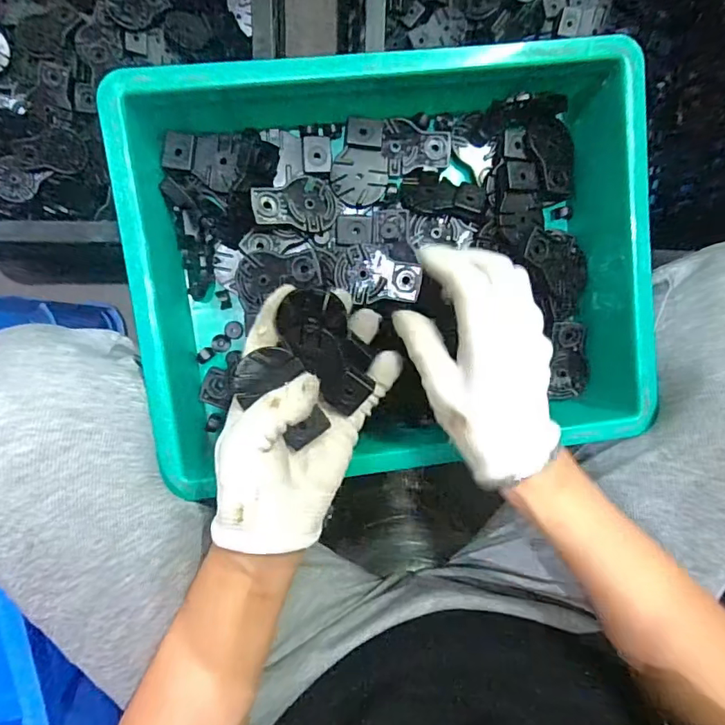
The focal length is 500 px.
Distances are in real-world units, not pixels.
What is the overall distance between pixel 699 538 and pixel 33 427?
41.3 centimetres

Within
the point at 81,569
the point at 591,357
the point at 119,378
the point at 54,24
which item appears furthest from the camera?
the point at 54,24

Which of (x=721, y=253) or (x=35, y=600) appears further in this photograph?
(x=721, y=253)

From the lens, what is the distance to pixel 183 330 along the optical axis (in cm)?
37.8

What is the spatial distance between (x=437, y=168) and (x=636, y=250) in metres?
0.154

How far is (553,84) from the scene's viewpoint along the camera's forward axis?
36.4 cm

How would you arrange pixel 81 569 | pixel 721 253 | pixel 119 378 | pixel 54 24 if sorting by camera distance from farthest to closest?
pixel 54 24 > pixel 721 253 > pixel 119 378 > pixel 81 569

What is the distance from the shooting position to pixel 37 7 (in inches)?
18.61

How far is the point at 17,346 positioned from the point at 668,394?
40.3 cm

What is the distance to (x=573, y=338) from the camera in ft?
1.318

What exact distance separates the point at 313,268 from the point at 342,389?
0.313 ft

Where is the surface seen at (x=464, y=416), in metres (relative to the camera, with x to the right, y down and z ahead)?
(0.059, 0.031, 0.289)

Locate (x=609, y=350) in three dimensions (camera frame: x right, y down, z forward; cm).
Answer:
(18.5, -0.9, 37.6)

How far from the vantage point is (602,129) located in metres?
0.357

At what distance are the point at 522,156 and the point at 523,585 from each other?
13.14 inches

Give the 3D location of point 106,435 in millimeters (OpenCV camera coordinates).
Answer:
(-142, 41, 279)

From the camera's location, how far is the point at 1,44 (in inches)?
18.22

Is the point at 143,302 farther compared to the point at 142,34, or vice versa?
the point at 142,34

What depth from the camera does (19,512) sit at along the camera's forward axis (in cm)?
25.6

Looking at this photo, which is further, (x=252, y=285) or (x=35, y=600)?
(x=252, y=285)

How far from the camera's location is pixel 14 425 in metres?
0.253

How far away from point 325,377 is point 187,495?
0.400ft

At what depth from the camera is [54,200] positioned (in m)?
0.496
